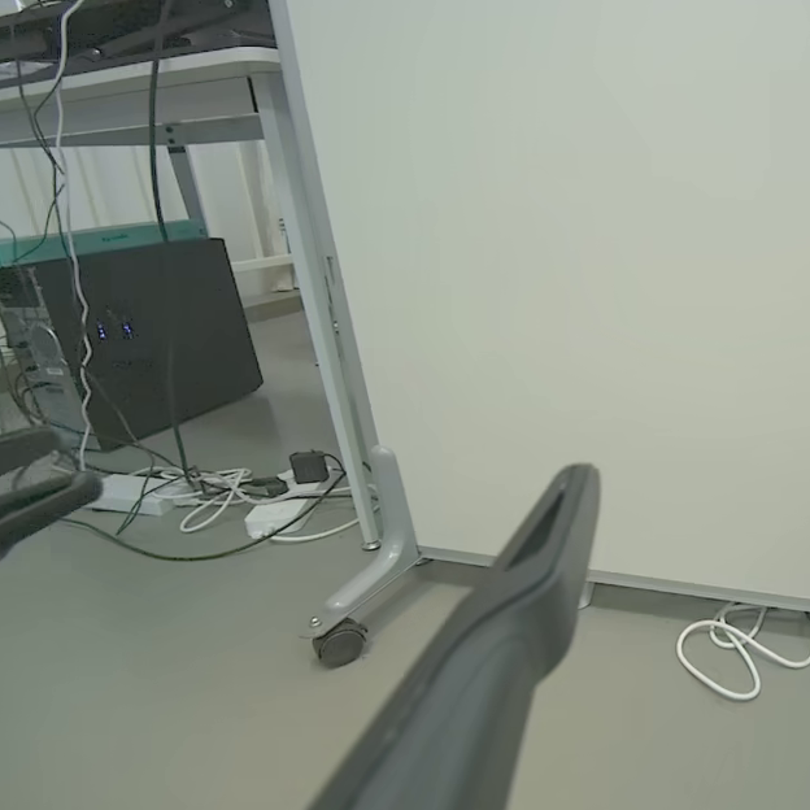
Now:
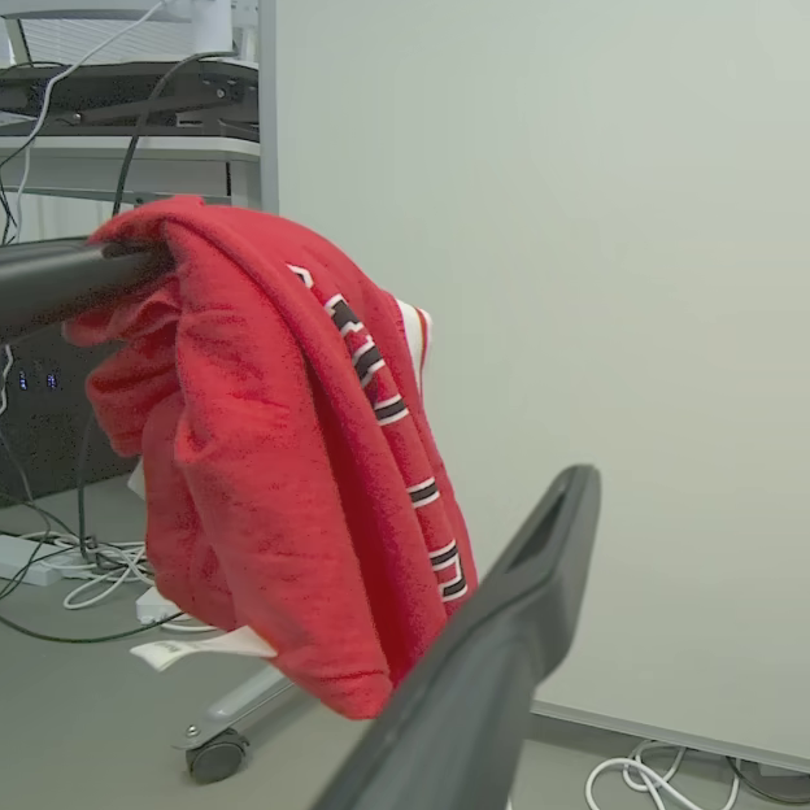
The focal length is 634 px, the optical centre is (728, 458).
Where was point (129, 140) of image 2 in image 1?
[150, 66]
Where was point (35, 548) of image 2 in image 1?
[144, 482]
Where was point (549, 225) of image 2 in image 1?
[577, 88]
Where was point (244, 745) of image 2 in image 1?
[364, 632]
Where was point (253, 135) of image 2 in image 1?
[269, 45]
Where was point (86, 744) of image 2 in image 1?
[224, 643]
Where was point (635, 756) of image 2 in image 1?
[720, 618]
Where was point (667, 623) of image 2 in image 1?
[738, 492]
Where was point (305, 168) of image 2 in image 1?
[325, 62]
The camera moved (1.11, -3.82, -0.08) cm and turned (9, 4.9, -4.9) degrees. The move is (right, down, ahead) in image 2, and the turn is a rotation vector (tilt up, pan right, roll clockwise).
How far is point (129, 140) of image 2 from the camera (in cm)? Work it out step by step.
Same point in image 1: (150, 66)
Lens distortion: too large to triangulate
Depth by eye ≈ 83.9 cm
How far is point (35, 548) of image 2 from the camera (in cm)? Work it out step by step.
Same point in image 1: (144, 482)
Lens distortion: too large to triangulate
Depth by eye ≈ 115.8 cm
